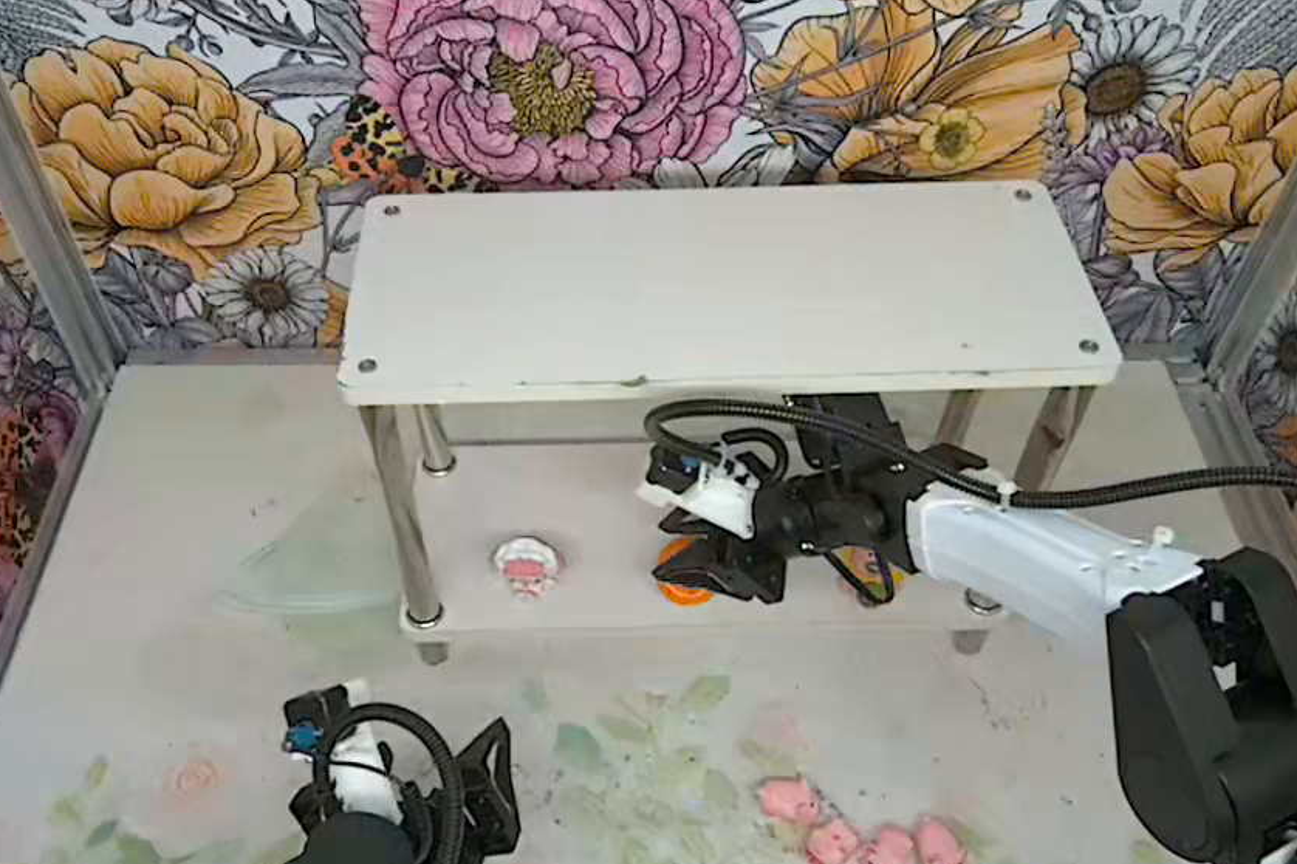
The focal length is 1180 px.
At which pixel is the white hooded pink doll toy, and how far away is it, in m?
(527, 565), 0.922 m
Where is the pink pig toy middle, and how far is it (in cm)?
(886, 855), 87.0 cm
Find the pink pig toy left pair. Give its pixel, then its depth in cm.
(828, 846), 87.4 cm
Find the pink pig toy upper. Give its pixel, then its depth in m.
(791, 799), 0.900 m
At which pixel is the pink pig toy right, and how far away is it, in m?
(934, 843), 0.883 m
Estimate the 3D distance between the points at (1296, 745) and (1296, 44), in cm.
73.0
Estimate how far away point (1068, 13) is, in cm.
98.7
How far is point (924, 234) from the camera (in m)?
1.097
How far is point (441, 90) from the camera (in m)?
1.030
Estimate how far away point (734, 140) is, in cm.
107.0
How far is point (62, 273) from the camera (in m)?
1.146
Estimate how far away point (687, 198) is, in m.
1.113
